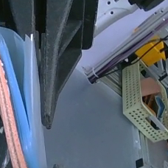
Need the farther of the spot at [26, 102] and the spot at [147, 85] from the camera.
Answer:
the spot at [147, 85]
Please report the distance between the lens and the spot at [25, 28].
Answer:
about 5.8 inches
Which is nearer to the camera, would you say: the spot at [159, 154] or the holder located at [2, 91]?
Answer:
the holder located at [2, 91]
